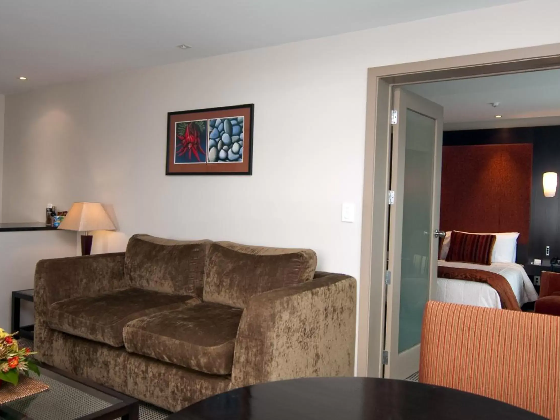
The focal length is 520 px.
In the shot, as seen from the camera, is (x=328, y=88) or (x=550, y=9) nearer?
(x=550, y=9)

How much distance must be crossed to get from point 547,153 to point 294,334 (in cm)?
492

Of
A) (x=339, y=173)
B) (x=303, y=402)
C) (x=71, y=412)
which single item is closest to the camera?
(x=303, y=402)

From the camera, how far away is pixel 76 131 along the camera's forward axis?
5051 millimetres

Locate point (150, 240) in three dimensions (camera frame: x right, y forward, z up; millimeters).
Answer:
(-1048, 4150, -247)

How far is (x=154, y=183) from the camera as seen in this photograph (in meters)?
4.44

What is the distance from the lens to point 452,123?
6931 millimetres

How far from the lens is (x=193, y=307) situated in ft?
11.1

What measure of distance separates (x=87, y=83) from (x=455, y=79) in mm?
3420

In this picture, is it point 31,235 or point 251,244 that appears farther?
point 31,235

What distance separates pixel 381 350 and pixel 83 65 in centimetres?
336

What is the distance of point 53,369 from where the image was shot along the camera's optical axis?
243 cm

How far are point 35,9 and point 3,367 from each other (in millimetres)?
2164

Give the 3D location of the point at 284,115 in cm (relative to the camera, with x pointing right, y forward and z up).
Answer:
(3, 368, 67)

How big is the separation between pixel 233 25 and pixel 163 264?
1772 mm

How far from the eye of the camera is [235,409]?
46.7 inches

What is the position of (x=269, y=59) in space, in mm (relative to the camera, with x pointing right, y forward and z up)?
(-81, 3751, 1090)

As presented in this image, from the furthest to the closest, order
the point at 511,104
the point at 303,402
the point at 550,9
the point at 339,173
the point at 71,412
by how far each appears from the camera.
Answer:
the point at 511,104, the point at 339,173, the point at 550,9, the point at 71,412, the point at 303,402

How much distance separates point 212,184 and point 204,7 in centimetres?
146

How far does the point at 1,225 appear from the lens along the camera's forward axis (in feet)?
15.2

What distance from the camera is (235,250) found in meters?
3.56

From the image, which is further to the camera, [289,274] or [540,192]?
[540,192]

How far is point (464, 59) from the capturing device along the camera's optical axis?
9.61 feet
